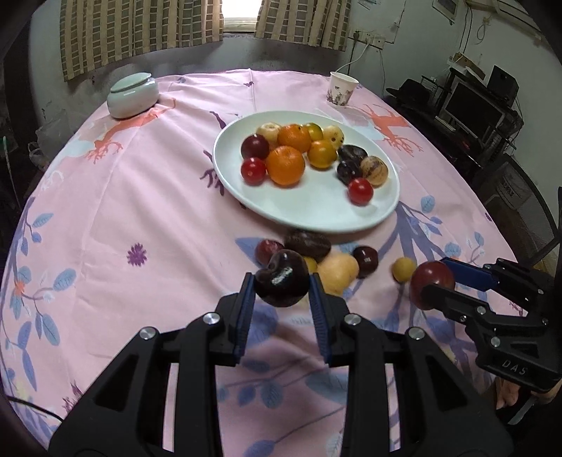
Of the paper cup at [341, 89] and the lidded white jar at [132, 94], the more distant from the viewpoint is the paper cup.
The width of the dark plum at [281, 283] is 3 centimetres.
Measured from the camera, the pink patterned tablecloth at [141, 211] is 22 centimetres away.
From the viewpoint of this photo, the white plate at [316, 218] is 24 centimetres away.
